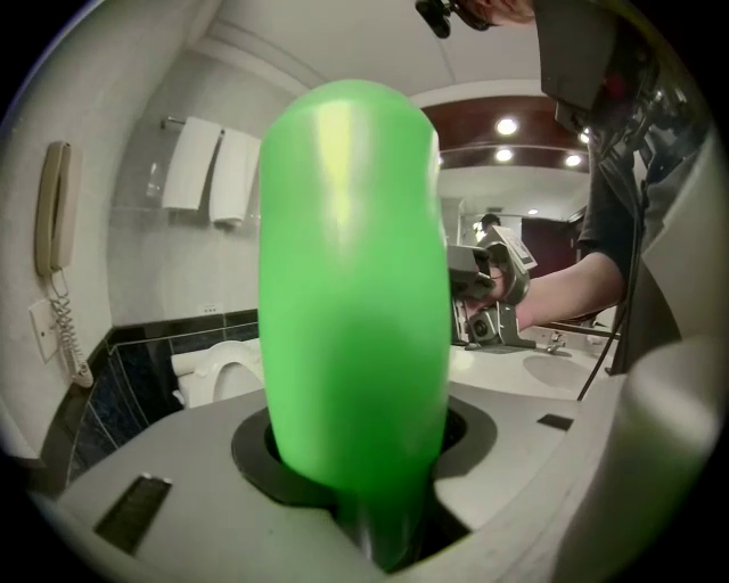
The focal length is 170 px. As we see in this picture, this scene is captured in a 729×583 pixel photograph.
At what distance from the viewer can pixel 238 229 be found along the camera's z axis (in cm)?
62.7

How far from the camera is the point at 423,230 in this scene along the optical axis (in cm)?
5.1

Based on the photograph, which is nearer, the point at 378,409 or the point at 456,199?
the point at 378,409

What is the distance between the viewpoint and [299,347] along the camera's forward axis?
0.148 ft

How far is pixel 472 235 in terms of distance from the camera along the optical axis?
253.0 cm

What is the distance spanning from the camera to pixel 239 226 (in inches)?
23.46

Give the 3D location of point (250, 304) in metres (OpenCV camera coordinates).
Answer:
(-0.527, 0.094, 0.711)

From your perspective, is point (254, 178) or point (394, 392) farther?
point (254, 178)

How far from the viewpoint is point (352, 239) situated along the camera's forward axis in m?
0.04

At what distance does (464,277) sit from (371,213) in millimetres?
145

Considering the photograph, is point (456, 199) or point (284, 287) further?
point (456, 199)

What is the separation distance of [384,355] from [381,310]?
0.51 inches

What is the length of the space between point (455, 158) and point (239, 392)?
1.86 meters

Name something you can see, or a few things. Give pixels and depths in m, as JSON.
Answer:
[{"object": "bottle", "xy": [353, 296], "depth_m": 0.044}, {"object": "toilet", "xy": [222, 376], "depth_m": 0.443}]

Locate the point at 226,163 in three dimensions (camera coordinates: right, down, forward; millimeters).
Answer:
(-516, -457, 457)

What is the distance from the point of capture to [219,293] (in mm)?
593

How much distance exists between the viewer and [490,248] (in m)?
0.17

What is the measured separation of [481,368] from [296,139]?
766mm
